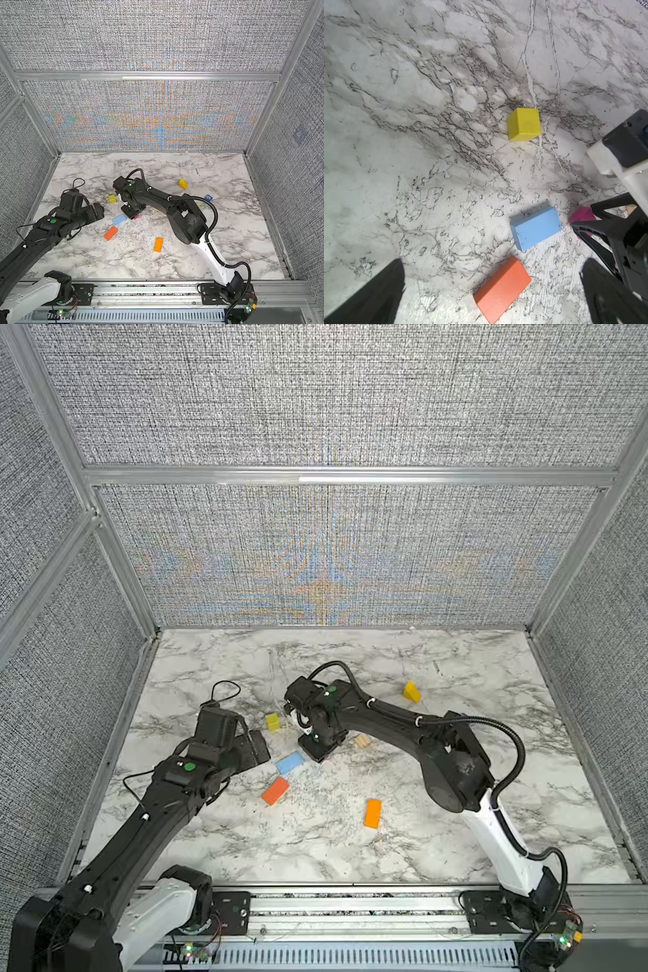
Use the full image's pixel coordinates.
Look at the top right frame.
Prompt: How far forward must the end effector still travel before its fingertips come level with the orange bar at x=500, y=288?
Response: 5.7 cm

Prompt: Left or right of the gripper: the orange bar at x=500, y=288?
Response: right

